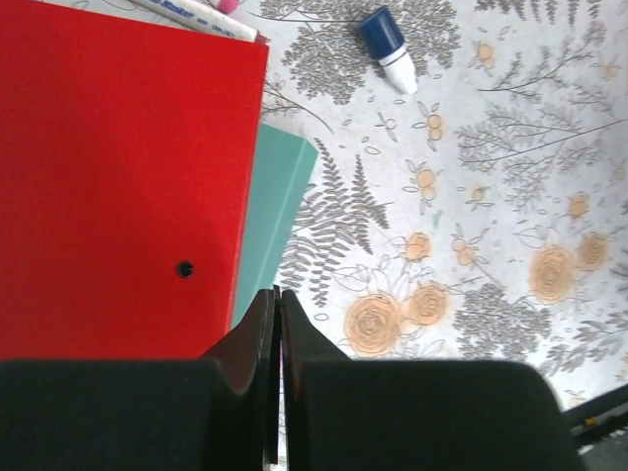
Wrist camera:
> Compute the depth of the spot at (595,326) in camera coordinates.
340 mm
> Measure the straight-line distance from the spot at (157,356) to the spot at (412,110).
206 mm
> is the spot at (309,234) nearer to camera compared to the spot at (114,41)
Answer yes or no.
no
> Camera-to-spot at (126,188) range?
185 mm
> camera distance: the spot at (157,356) less than the spot at (412,110)? Answer yes or no.
yes
> 250 mm — is the spot at (128,101) closer than that to the camera? Answer yes or no.
yes
